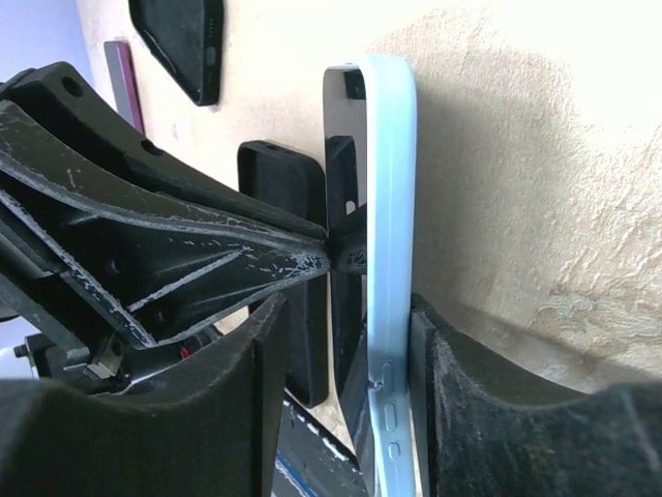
Distance from camera to the spot at x=240, y=469: does it exceed 3.9 cm?
A) No
B) Yes
B) Yes
How much extra distance from the camera does the spot at x=231, y=36 have compared with the spot at x=51, y=81?
A) 4.9 cm
B) 22.6 cm
C) 10.5 cm
C) 10.5 cm
The light blue phone case @ x=388, y=207 and the spot at x=481, y=223: which one is nearer to the camera?
A) the light blue phone case @ x=388, y=207
B) the spot at x=481, y=223
A) the light blue phone case @ x=388, y=207
Quick one: depth of the spot at x=394, y=287?
A) 12.0 cm
B) 2.7 cm
C) 1.3 cm
D) 5.7 cm
A) 12.0 cm
What is the depth value of the spot at x=652, y=368?
A) 4.9 cm
B) 16.3 cm
C) 10.9 cm
D) 7.3 cm
C) 10.9 cm
i need the depth for the spot at x=178, y=138
A) 61.9 cm
B) 38.3 cm
B) 38.3 cm
what's the real distance the light blue phone case @ x=388, y=207 to the spot at x=178, y=138
A) 31.5 cm
B) 21.9 cm
C) 15.2 cm
A) 31.5 cm
